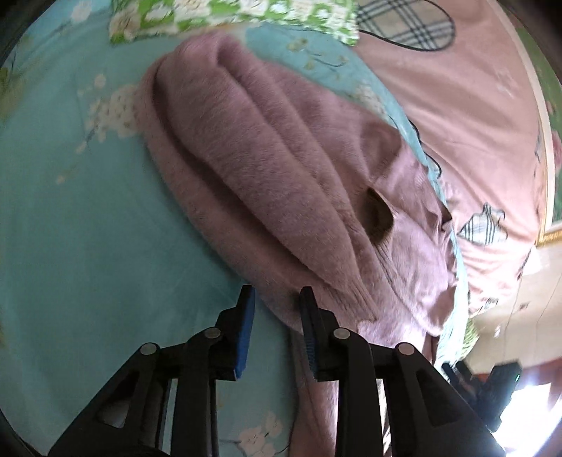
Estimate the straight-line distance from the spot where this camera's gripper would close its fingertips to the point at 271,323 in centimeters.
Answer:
2.6

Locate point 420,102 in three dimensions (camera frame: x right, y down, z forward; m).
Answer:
(0.281, -0.263, 0.298)

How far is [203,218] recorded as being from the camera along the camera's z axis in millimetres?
115

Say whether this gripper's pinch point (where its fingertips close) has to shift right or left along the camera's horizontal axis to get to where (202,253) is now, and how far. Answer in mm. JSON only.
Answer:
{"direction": "left", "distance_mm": 43}

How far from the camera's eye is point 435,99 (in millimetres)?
274

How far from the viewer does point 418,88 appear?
284 mm

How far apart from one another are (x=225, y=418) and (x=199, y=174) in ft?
0.51

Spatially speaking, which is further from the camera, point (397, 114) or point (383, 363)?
point (397, 114)

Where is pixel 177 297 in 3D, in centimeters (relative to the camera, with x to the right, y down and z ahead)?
(-5.5, 3.3, 10.6)

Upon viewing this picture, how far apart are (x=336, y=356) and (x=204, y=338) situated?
0.05 m

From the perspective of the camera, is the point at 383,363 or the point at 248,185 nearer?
the point at 383,363

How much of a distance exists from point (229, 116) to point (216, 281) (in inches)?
3.63

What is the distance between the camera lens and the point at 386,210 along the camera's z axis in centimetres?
21.6

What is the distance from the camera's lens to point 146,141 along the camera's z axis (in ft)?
0.34

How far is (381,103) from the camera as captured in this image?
0.27 meters

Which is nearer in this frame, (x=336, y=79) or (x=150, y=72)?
(x=150, y=72)

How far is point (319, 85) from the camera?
0.20 m

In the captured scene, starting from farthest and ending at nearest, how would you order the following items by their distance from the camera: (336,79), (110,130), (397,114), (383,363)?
(397,114), (336,79), (110,130), (383,363)

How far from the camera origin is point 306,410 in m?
0.14

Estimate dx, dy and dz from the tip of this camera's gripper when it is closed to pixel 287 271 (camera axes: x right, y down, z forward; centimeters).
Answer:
(0.6, -1.4, -0.6)

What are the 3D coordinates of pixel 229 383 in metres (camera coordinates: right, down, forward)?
(-0.031, 0.093, 0.112)

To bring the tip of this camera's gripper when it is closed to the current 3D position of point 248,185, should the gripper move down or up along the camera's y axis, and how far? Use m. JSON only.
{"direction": "up", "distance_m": 0.062}

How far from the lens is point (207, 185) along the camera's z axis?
11.5 cm

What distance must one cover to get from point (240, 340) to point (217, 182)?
0.275ft

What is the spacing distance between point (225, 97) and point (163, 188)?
0.199 feet

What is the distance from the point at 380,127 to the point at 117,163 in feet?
0.98

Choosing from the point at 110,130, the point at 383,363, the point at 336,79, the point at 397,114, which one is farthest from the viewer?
the point at 397,114
